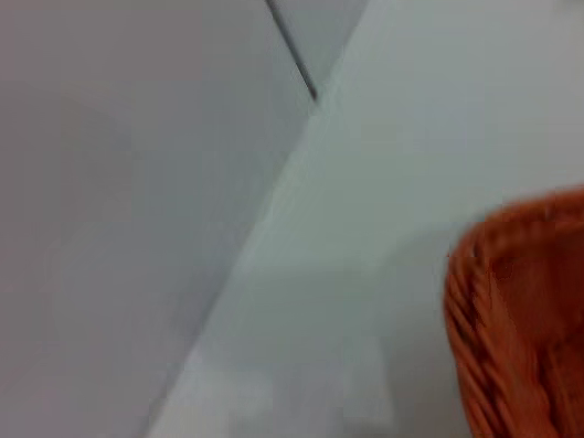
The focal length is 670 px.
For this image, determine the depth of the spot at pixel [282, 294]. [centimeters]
35.0

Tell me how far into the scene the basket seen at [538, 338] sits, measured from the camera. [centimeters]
28.3

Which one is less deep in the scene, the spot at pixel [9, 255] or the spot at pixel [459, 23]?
spot at pixel [9, 255]

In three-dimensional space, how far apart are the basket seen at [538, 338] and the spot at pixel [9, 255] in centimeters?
20.7

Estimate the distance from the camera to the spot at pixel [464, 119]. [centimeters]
35.4

